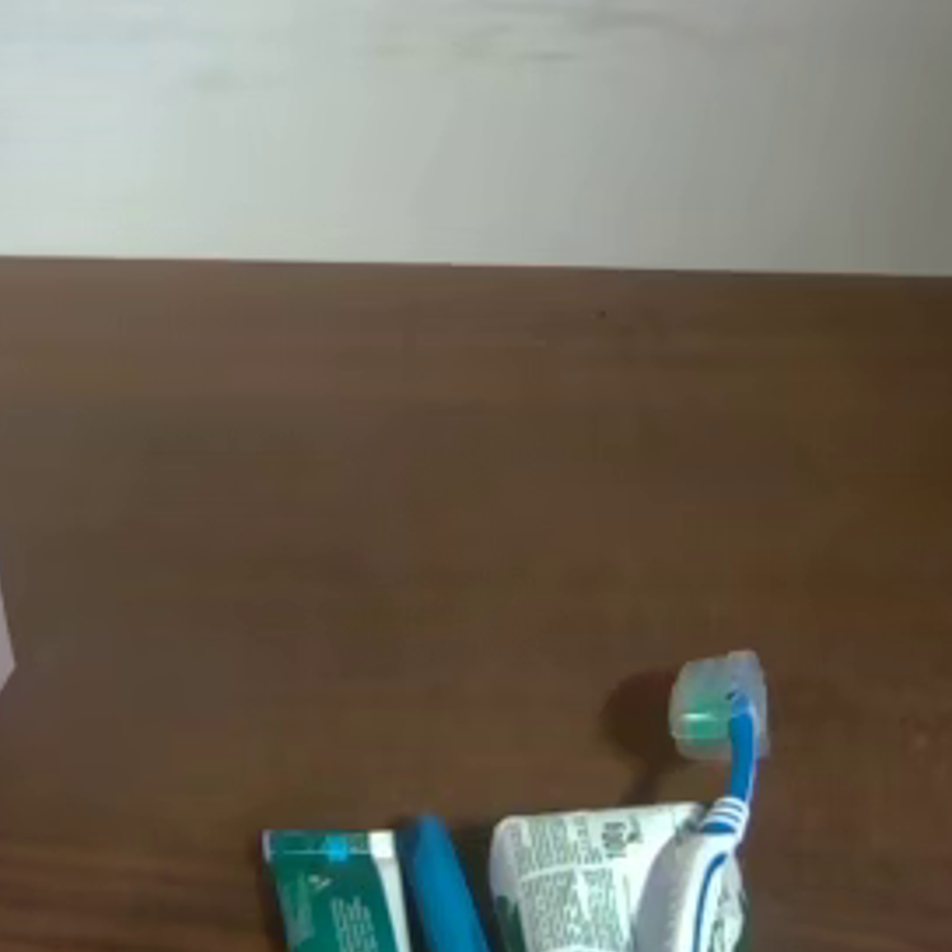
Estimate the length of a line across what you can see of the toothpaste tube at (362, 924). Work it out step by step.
Real size: about 2.6 cm
Edge pixels: (290, 935), (404, 919)
Apparent size = sqrt((404 - 290)^2 + (935 - 919)^2) = 115 px
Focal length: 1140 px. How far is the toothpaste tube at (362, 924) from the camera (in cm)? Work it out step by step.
Distance = focal length * real size / apparent size = 1140 * 2.6 / 115 = 25.8 cm
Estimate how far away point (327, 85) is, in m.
0.584
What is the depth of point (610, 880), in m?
0.249
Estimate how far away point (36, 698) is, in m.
0.340
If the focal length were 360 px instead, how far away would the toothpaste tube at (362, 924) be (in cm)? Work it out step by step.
Distance = focal length * real size / apparent size = 360 * 2.6 / 115 = 8.1 cm
